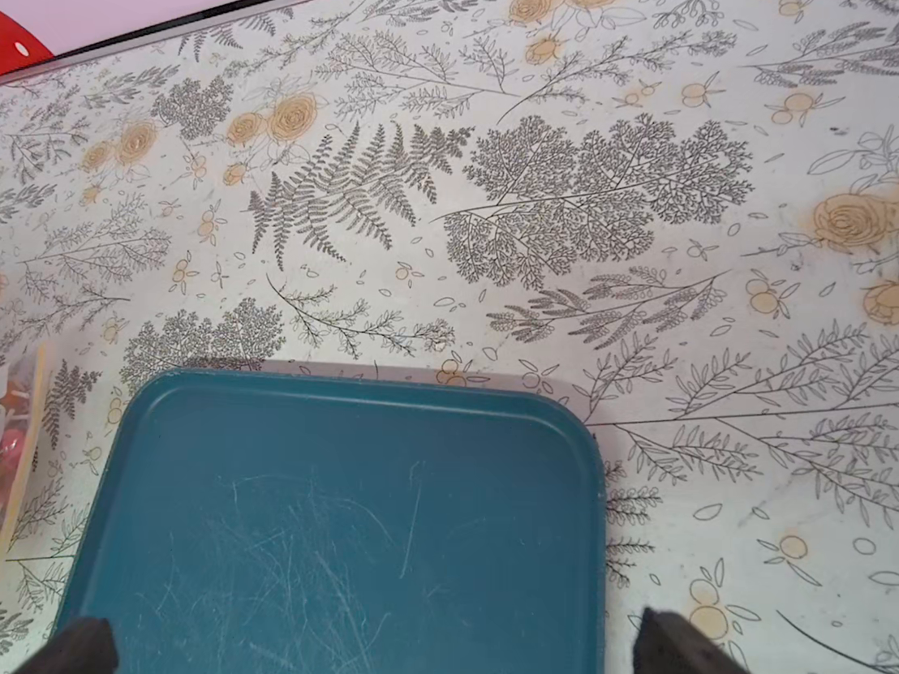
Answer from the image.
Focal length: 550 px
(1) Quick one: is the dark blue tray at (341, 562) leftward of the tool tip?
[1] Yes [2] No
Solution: 1
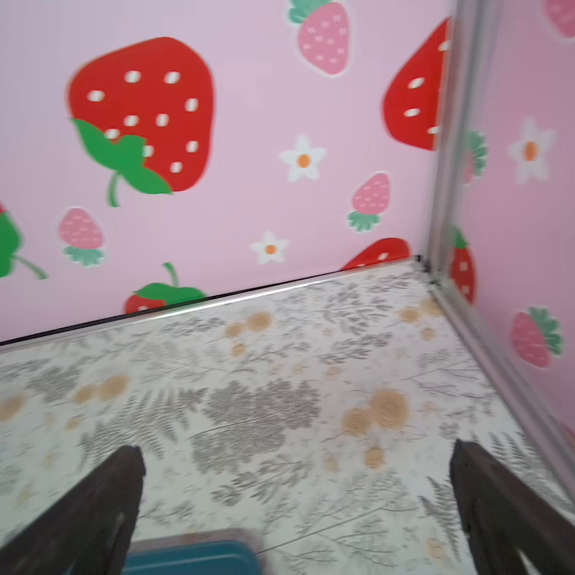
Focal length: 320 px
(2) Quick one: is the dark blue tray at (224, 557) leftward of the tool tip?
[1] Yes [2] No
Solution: 1
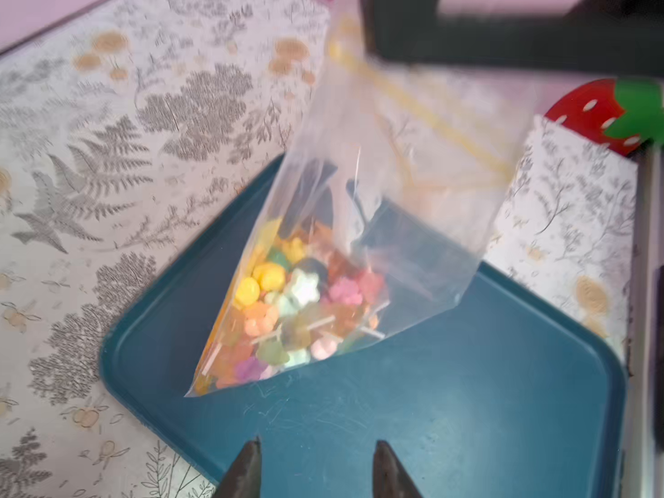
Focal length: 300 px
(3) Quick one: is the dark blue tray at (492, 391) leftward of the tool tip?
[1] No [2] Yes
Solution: 1
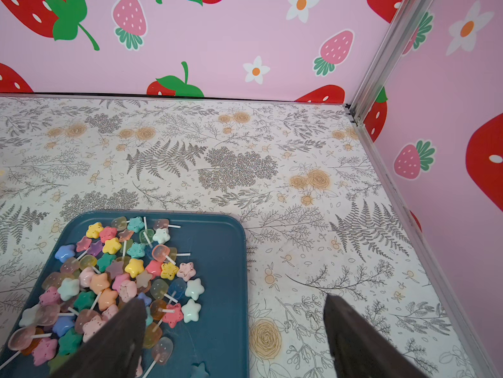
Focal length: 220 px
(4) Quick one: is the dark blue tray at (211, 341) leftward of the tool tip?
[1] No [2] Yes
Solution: 2
